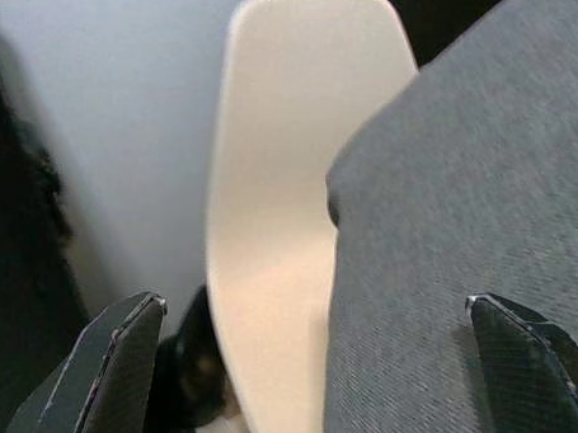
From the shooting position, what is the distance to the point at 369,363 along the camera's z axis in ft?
0.503

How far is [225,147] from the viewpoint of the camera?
0.645 m

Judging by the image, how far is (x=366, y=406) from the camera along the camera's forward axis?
14.5 centimetres

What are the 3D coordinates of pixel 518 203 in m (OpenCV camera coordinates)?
(0.062, -0.003, 0.140)

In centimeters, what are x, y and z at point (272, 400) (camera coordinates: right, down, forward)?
(-1.9, 21.2, 58.3)

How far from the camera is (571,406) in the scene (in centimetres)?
7.5

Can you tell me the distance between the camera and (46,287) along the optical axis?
1.301 feet

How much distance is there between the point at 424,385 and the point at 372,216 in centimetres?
9.0

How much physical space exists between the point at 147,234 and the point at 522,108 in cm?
77.0

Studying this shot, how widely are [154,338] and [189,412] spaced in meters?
0.810

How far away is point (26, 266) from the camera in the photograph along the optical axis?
378 mm

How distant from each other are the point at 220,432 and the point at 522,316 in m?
0.875

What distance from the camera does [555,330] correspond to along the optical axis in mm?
88

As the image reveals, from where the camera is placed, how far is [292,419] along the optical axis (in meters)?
0.564

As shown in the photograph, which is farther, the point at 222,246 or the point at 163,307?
the point at 222,246

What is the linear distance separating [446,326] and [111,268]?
812mm

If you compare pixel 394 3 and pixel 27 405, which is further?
pixel 394 3

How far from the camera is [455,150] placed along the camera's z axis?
0.180m

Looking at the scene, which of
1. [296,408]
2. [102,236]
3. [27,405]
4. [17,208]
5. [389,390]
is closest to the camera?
[27,405]

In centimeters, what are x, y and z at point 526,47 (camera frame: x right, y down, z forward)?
(7.7, -5.5, 17.1)

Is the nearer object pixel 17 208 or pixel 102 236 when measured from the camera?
pixel 17 208

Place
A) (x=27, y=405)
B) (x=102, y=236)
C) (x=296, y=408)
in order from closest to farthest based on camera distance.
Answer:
1. (x=27, y=405)
2. (x=296, y=408)
3. (x=102, y=236)

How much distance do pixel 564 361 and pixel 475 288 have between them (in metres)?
0.058
